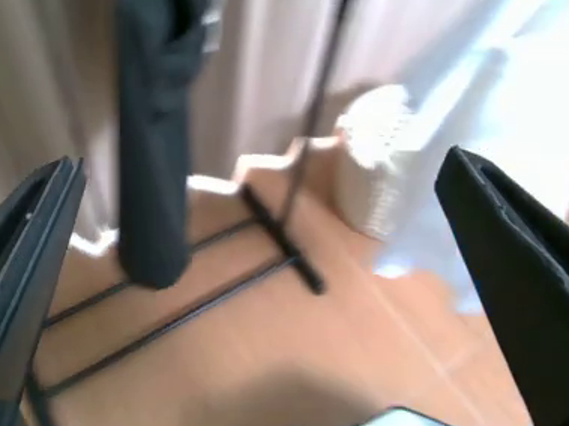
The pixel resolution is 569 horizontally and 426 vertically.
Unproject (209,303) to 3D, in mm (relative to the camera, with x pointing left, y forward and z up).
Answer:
(201, 1293, -239)

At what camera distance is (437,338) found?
4.491ft

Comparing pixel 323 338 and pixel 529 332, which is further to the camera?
pixel 323 338

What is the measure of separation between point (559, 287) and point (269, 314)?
1.25m

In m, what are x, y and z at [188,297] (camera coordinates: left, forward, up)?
(0.260, 1.302, -0.227)

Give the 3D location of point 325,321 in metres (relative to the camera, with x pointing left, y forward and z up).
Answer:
(-0.103, 1.340, -0.288)

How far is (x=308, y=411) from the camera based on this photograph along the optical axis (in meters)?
1.20

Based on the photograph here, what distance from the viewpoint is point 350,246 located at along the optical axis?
4.916ft

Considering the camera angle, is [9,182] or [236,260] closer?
[9,182]

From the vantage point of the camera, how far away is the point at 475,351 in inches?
53.67

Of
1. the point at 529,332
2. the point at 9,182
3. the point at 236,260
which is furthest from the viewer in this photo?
the point at 236,260

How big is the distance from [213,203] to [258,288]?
1.033ft

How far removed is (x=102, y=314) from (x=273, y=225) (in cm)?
54.1

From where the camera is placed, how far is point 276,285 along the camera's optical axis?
54.21 inches

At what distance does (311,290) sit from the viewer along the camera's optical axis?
1.39 m

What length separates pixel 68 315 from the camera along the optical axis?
119.5 centimetres

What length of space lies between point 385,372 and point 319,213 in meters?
0.50

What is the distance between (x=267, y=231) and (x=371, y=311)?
366mm

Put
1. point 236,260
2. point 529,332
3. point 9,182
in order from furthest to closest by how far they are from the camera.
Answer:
1. point 236,260
2. point 9,182
3. point 529,332

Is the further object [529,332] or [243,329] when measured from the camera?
[243,329]

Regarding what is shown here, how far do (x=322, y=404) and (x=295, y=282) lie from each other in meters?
0.33

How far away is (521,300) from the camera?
11.8cm

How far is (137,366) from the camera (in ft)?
3.86
